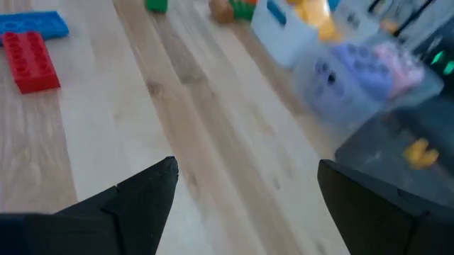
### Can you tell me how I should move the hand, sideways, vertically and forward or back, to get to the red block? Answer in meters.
left by 0.205, up by 0.045 and forward by 0.137

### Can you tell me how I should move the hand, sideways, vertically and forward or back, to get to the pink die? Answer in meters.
right by 0.251, up by 0.023 and forward by 0.250

